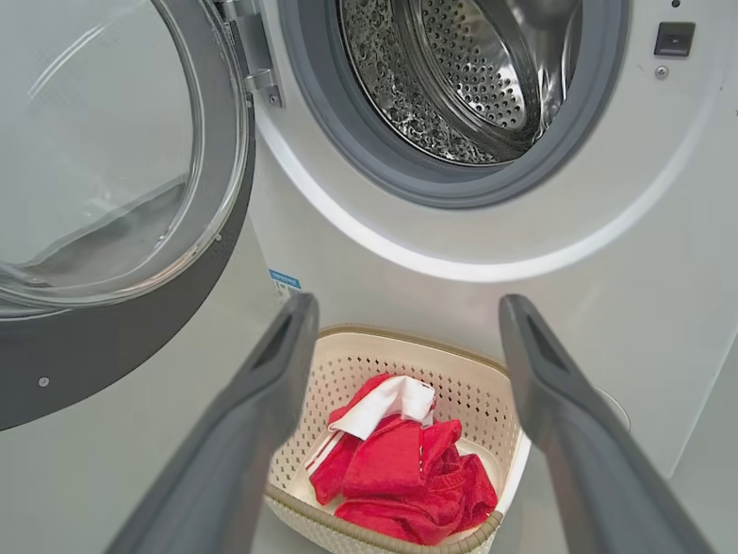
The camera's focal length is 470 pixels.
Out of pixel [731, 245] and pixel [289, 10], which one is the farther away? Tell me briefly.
Pixel [289, 10], by depth.
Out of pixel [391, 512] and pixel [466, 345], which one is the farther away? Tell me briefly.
Pixel [466, 345], by depth.
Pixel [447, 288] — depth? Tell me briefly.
It's 509mm away.
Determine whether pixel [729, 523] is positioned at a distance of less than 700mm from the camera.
Yes
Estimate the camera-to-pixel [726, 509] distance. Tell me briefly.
Roughly 474mm.
